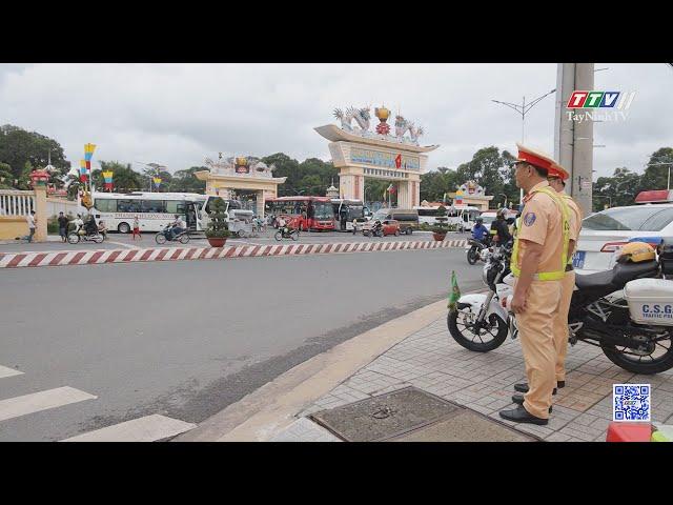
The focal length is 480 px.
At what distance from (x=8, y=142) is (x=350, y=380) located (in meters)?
72.0

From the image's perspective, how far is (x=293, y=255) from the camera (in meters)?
17.5

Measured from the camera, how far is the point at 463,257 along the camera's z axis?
17.8 meters

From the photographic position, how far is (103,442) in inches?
126

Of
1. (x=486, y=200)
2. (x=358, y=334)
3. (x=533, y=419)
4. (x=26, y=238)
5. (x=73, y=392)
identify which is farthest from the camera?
(x=486, y=200)

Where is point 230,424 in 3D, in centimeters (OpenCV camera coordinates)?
(-78, 126, 350)

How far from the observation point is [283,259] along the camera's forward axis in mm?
15945

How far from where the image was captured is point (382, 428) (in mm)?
3275

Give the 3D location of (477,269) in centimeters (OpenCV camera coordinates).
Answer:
(410, 50, 1384)

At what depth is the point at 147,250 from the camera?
14.8 metres

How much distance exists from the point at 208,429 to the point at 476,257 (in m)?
12.9

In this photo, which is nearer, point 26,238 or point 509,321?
point 509,321

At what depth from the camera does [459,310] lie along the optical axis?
5.23 metres

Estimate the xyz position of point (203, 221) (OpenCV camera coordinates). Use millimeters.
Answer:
(-8669, -2022, 31109)

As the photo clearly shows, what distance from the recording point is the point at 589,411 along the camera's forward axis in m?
3.54

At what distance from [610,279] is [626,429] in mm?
1969

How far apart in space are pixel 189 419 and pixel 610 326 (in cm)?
364

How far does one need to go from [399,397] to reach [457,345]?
1794mm

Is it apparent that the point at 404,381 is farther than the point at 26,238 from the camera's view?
No

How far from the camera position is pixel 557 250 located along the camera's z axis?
3227 millimetres

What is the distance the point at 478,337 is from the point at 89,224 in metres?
21.7

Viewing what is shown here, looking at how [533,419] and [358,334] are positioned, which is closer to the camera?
[533,419]

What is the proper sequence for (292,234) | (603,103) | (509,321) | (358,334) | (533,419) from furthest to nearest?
(292,234), (603,103), (358,334), (509,321), (533,419)
